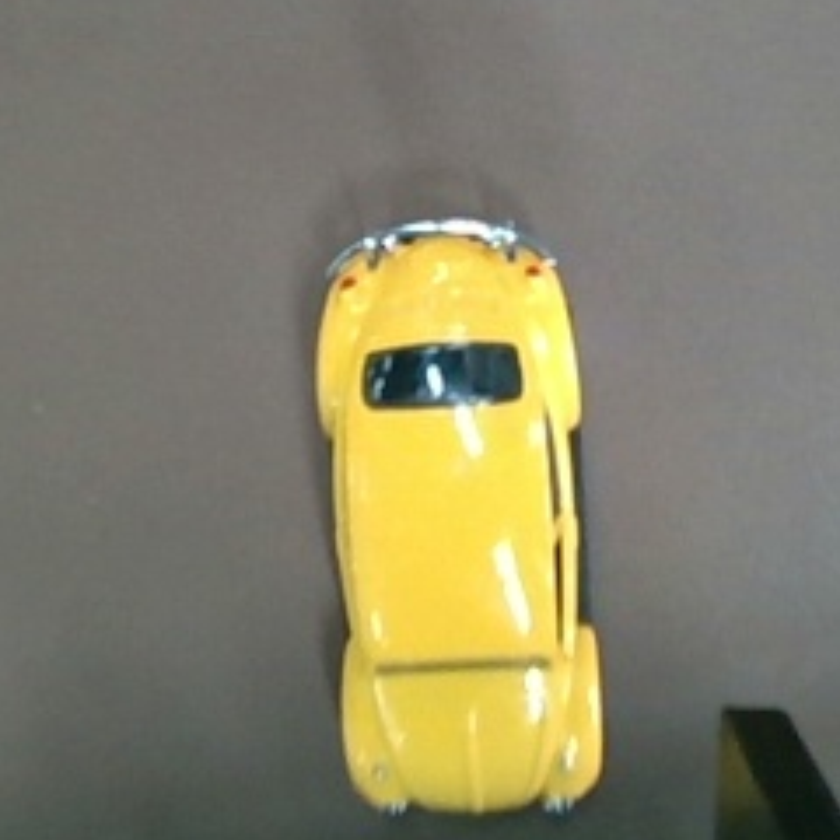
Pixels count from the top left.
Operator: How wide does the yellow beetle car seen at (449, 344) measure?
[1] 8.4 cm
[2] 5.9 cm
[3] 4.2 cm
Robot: [3]
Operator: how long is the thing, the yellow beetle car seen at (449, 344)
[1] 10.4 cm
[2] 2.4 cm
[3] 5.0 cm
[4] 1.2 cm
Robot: [1]
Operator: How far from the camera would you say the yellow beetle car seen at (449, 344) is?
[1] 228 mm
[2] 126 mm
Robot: [1]
